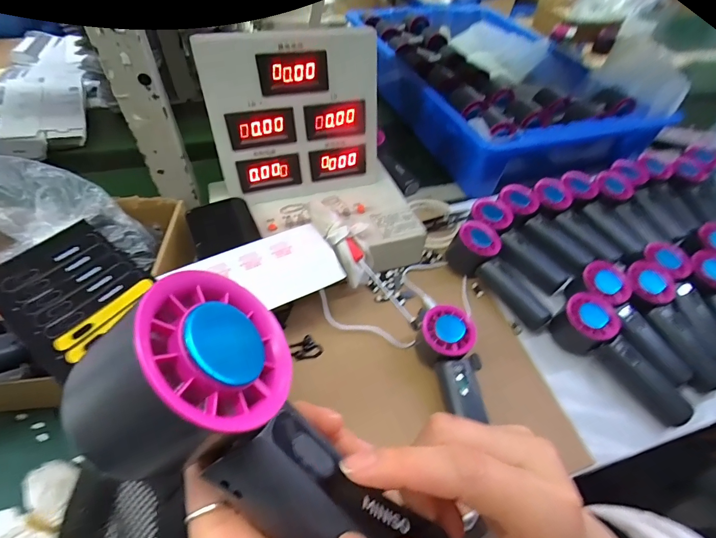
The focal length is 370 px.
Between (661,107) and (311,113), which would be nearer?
(311,113)

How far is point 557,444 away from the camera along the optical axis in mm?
461

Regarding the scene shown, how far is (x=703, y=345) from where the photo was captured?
0.419 metres

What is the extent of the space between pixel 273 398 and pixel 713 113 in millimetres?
1066

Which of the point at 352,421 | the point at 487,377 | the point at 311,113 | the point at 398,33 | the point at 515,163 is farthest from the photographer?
the point at 398,33

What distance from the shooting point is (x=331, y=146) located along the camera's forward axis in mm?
479

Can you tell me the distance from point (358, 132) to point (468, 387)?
1.093ft

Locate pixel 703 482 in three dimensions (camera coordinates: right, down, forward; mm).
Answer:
(596, 368, 627)

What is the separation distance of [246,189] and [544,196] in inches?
16.60

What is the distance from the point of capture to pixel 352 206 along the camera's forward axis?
50.8 cm

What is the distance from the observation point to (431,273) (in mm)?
538

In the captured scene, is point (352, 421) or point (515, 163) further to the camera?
point (515, 163)

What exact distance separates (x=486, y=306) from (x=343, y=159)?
0.887 feet

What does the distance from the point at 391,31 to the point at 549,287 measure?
2.235ft

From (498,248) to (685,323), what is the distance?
0.226 m

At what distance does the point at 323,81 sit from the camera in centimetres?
43.0

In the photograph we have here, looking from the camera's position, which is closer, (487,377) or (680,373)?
(680,373)

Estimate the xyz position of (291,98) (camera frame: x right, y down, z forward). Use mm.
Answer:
(-77, -197, 429)

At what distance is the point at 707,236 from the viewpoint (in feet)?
1.711

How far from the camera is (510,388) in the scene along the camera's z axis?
479mm

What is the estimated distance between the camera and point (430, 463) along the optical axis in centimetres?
13.3

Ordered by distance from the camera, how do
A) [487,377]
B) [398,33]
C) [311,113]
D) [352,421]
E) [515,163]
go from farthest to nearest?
[398,33], [515,163], [487,377], [311,113], [352,421]

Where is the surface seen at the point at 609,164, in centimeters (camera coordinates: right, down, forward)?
(41.4, -17.2, 59.8)
